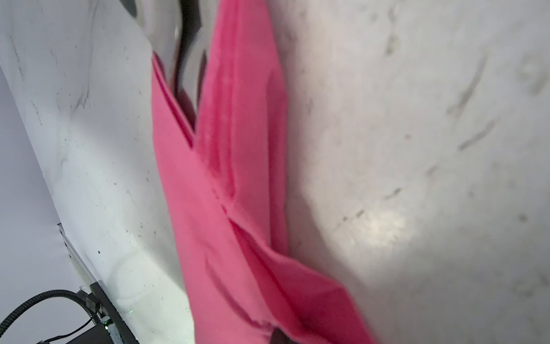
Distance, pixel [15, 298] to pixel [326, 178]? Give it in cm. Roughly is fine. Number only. 76
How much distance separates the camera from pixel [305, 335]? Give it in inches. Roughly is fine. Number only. 3
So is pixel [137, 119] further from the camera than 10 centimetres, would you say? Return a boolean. true
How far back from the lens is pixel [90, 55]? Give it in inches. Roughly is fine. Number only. 6
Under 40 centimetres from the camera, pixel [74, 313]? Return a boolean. false
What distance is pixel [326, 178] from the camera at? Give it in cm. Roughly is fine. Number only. 7
